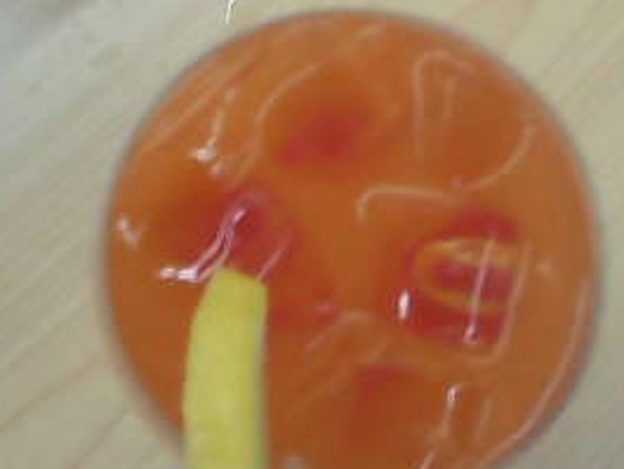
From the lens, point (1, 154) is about 13.2 in away.
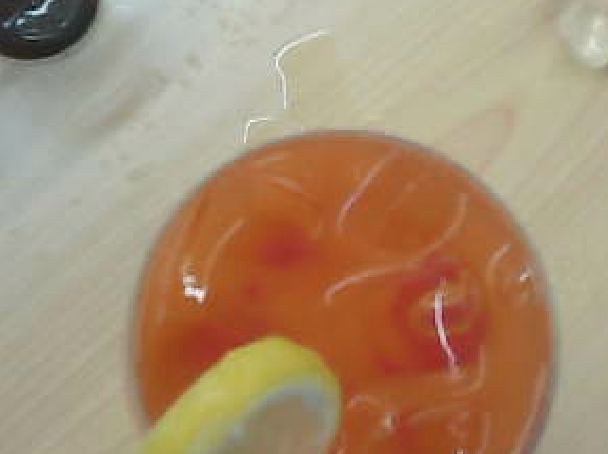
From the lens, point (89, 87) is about 14.1 in away.
